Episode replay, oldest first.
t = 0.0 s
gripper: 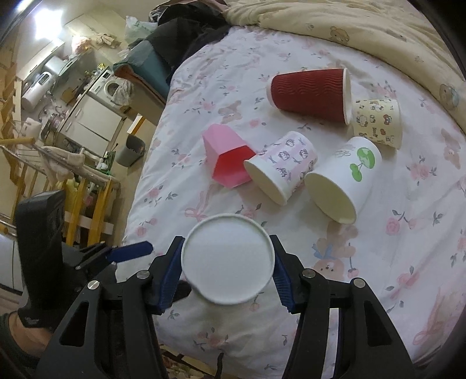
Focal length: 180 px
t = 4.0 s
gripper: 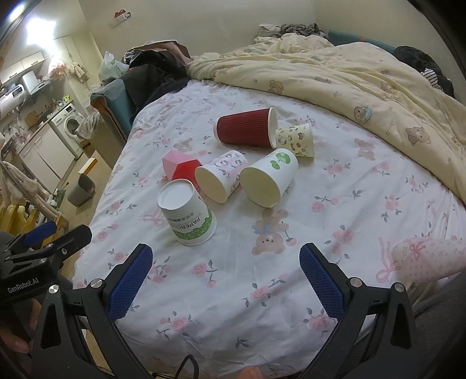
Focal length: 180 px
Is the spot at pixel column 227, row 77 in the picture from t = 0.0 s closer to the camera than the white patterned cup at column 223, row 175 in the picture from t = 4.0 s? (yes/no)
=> no
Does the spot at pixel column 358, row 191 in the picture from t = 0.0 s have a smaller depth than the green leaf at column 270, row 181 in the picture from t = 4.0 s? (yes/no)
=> yes
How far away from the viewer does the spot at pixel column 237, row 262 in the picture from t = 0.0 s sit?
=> 3.7 inches
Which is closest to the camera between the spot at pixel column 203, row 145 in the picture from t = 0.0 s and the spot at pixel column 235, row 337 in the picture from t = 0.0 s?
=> the spot at pixel column 235, row 337 in the picture from t = 0.0 s
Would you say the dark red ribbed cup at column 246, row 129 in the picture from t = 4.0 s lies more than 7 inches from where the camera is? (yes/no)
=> yes
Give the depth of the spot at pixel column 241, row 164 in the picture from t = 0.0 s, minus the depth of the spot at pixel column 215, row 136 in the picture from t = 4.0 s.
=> -6.1 inches
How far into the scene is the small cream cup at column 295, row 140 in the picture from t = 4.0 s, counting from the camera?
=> 11.5 inches
